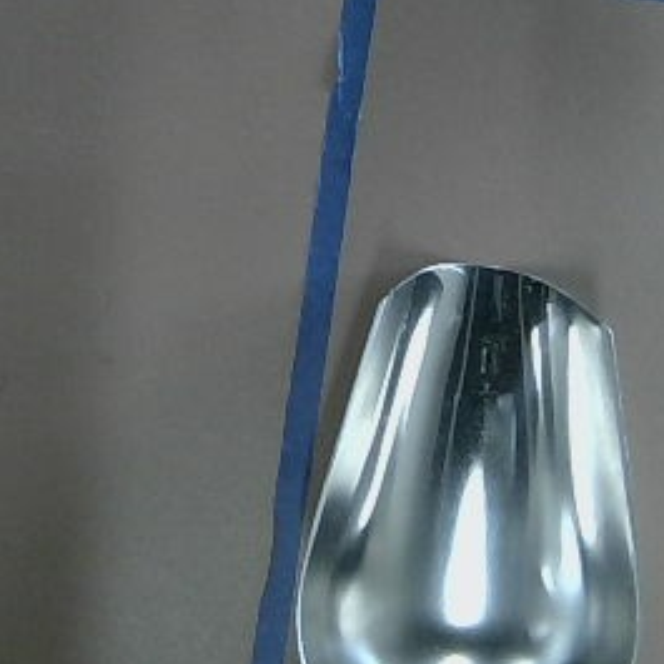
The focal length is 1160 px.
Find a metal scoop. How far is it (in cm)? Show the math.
Position in the image: (467, 560)
Edge pixels: (304, 549), (635, 549)
Size in the image = 635 - 304 = 331 px
True size ≈ 9.9 cm
Distance from the camera = focal length · true size / size in the image = 1160 · 9.9 / 331 = 34.7 cm
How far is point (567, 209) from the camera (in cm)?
36.2
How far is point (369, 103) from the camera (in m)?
0.358
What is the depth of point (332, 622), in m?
0.345
